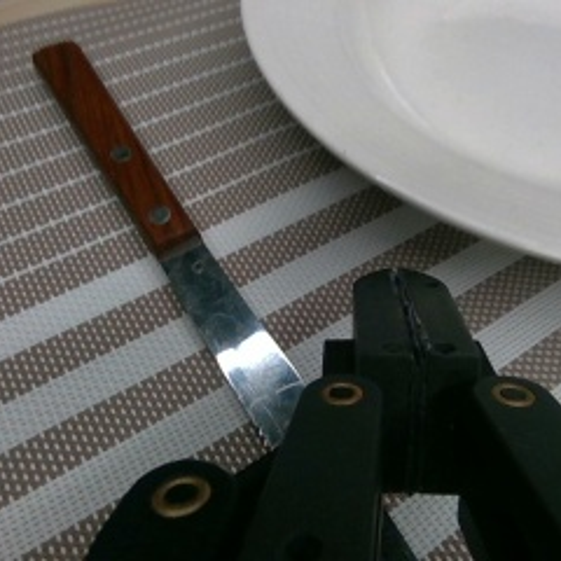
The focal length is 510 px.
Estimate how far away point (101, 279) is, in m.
0.14
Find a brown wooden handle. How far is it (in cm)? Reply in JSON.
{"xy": [64, 64], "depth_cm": 17.2}
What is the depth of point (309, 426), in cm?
6.3
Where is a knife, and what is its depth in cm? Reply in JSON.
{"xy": [265, 382], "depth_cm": 12.3}
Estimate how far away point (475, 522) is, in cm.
7.1
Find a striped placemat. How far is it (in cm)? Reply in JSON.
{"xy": [38, 389], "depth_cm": 12.1}
